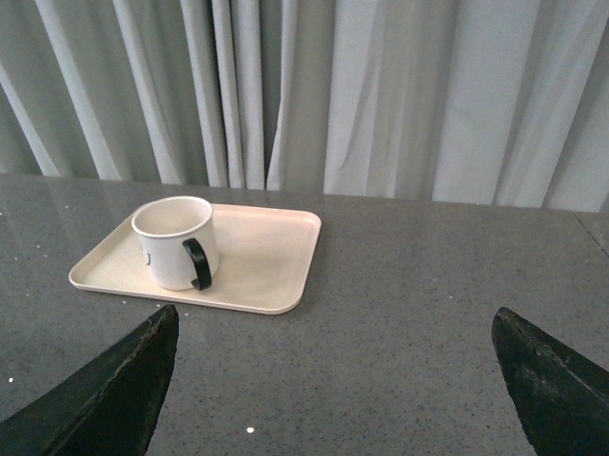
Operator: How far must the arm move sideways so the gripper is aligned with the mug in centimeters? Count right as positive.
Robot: -13.1
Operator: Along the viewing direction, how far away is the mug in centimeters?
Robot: 41.6
